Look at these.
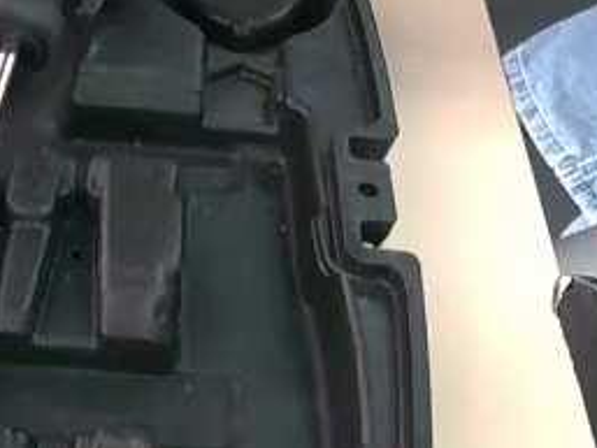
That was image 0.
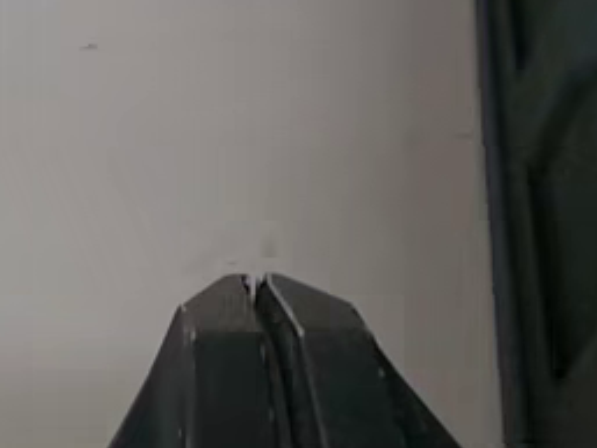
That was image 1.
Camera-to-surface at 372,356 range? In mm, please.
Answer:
79 millimetres.
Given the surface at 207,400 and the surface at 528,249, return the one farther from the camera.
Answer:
The surface at 528,249.
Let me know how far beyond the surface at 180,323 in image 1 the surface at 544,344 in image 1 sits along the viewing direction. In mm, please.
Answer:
26 millimetres.
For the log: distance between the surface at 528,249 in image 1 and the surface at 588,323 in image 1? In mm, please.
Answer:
20 millimetres.
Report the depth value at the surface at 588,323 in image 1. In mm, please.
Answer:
96 millimetres.
